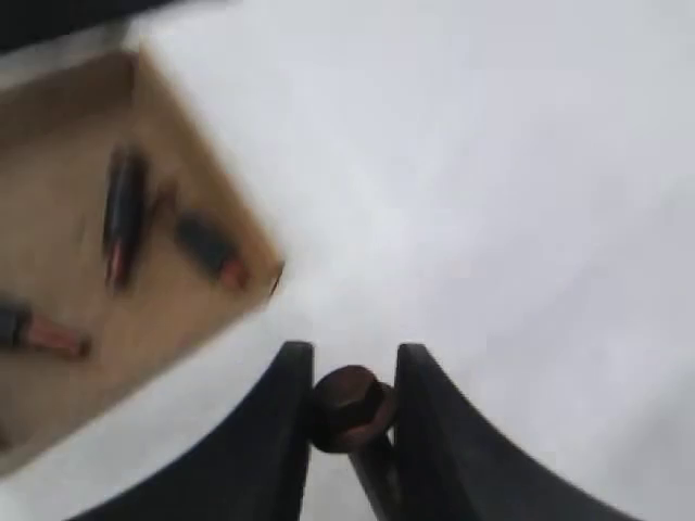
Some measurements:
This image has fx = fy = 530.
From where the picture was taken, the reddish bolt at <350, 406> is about 4.0 in away.
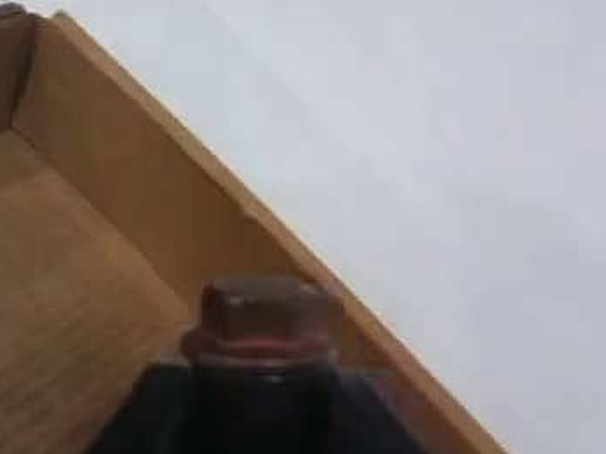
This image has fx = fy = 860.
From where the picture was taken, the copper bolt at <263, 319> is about 4.2 in away.
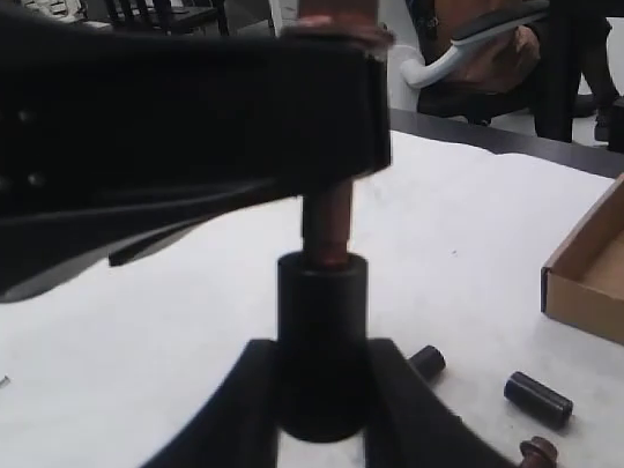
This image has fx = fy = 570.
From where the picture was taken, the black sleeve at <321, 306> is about 4.0 in away.
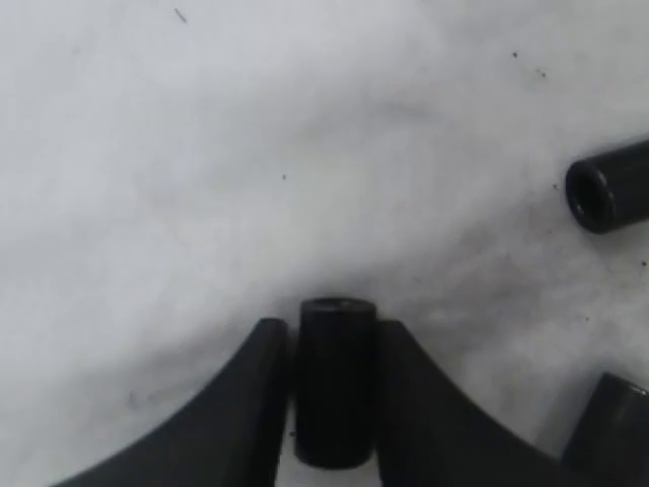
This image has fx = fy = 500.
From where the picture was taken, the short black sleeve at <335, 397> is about 4.0 in away.
